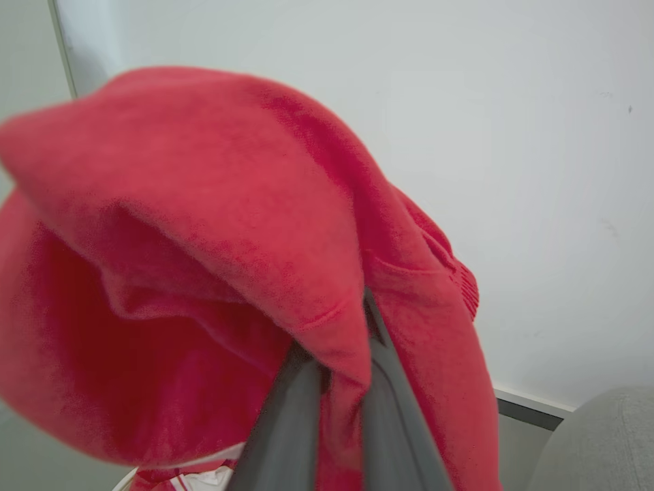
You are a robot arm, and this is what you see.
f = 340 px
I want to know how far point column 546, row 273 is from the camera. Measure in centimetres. 52.3
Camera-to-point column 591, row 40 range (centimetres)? 40.4
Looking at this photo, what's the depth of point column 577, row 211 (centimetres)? 47.2
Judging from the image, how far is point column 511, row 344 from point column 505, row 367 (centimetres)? 6.0
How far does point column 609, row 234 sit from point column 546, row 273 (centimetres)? 10.5
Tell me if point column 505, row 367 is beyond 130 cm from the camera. no
